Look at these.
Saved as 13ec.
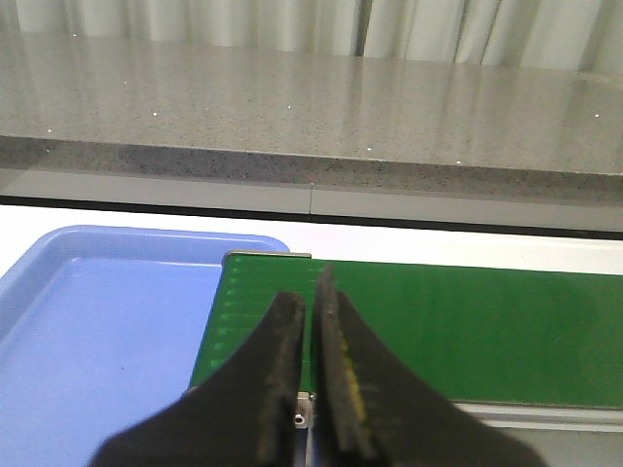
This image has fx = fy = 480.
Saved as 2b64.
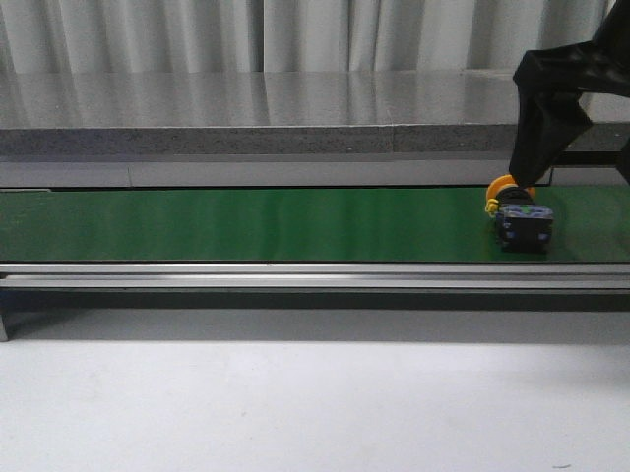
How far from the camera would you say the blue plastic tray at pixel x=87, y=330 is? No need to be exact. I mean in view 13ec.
It's 17 in away.
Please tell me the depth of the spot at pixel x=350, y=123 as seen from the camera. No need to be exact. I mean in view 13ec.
Roughly 27 in from the viewpoint.
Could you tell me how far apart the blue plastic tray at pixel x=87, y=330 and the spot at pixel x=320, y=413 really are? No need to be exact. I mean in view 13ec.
~16 in
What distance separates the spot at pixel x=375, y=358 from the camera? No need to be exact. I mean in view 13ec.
Its depth is about 3 in.
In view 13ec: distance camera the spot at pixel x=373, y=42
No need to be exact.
That's 42 in.
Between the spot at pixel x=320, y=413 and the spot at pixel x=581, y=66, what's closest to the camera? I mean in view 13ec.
That's the spot at pixel x=320, y=413.
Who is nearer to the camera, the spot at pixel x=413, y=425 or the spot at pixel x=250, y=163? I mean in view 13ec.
The spot at pixel x=413, y=425 is closest.
